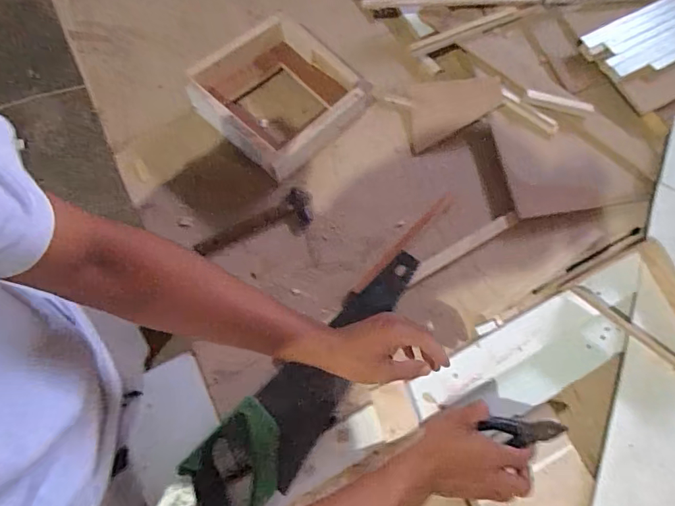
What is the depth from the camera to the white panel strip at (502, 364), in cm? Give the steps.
Opposite edges: (419, 420), (601, 315)
Physical size across the line of sight ≈ 30.6 cm
Size in pixels = √((601 - 419)² + (420 - 315)²) = 210 px
Focal length ≈ 440 px
Depth = focal length · physical size / size in pixels = 440 · 30.6 / 210 = 64.1 cm
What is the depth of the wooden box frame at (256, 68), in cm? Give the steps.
Opposite edges: (215, 51), (325, 145)
Physical size across the line of sight ≈ 24.8 cm
Size in pixels = √((325 - 215)² + (145 - 51)²) = 145 px
Depth = focal length · physical size / size in pixels = 440 · 24.8 / 145 = 75.3 cm
